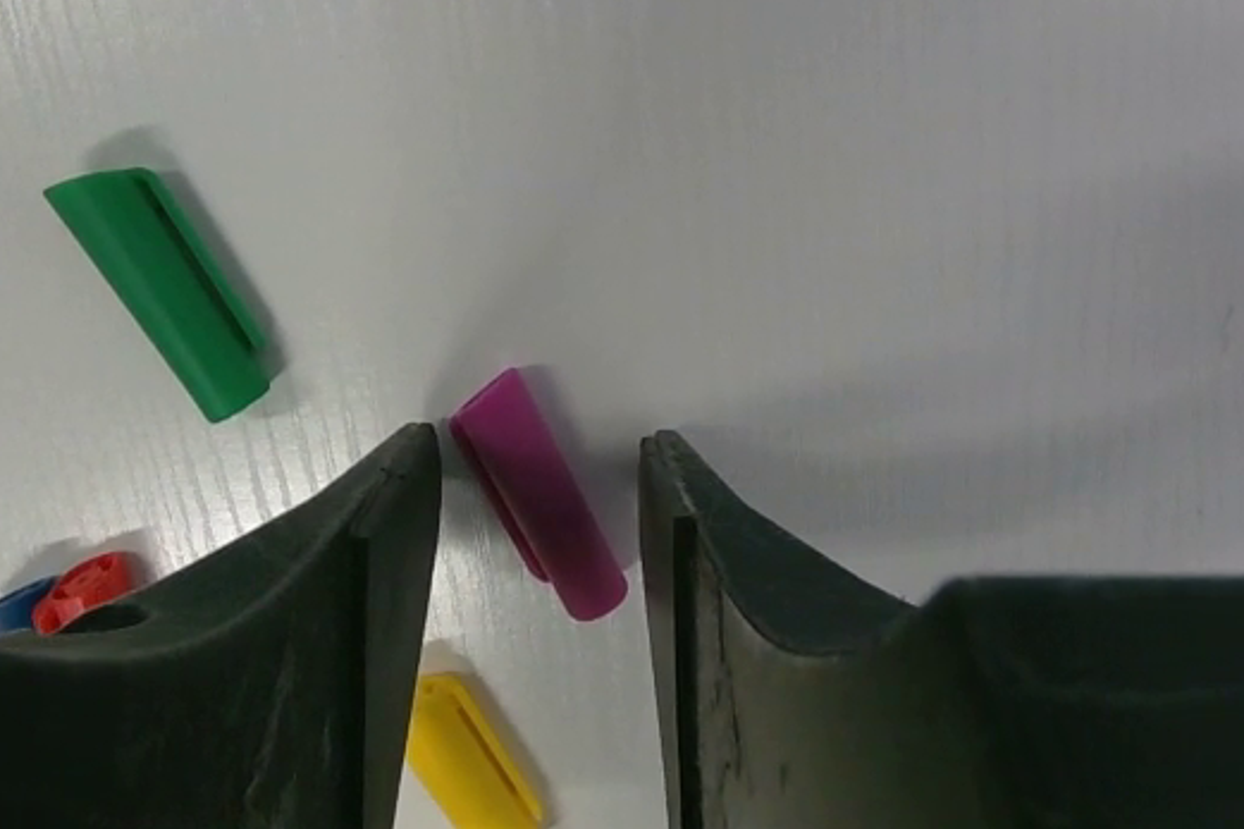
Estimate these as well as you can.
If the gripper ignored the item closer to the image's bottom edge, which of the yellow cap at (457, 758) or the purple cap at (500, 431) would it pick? the purple cap
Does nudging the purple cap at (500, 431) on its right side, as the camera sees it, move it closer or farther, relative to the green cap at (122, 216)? closer
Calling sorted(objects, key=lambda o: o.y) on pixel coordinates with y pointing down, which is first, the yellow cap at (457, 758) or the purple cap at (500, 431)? the purple cap
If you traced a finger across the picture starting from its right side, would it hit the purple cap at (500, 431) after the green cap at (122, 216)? no
